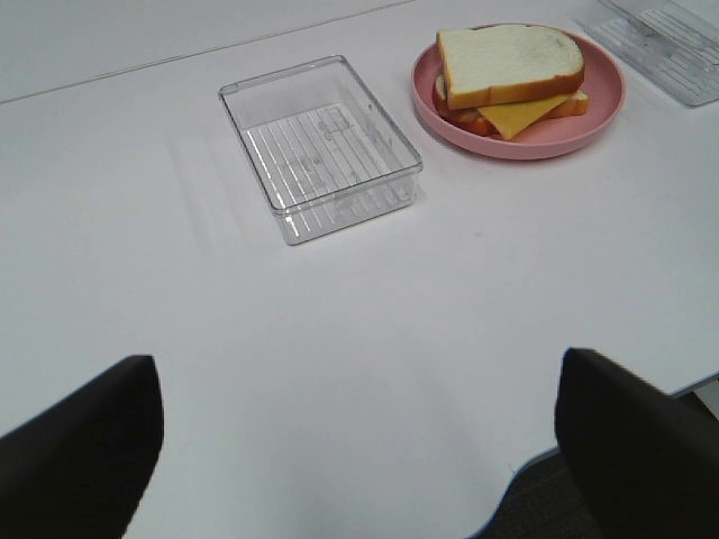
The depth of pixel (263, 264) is 46.1 cm.
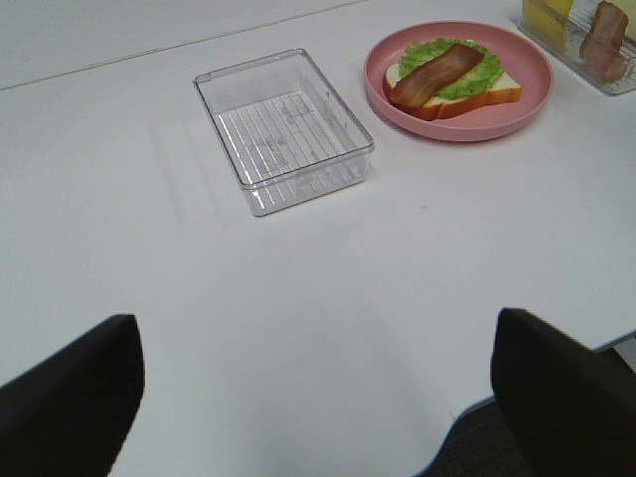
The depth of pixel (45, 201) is 49.8 cm.
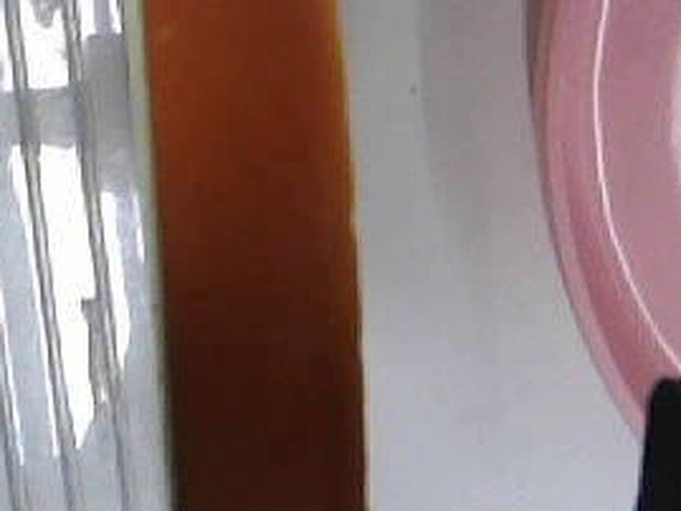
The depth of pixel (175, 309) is 10.7 cm.
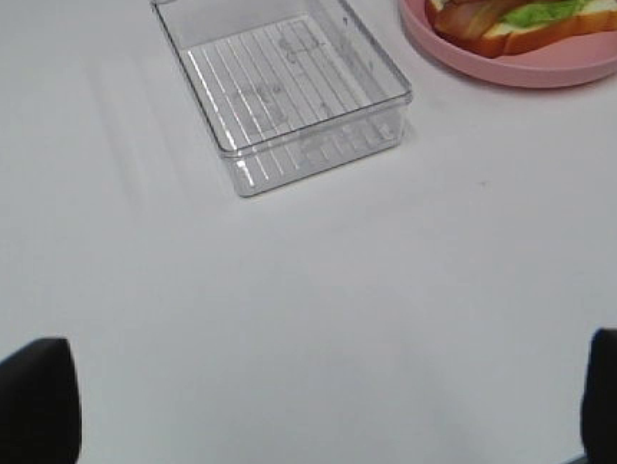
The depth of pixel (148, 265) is 44.5 cm.
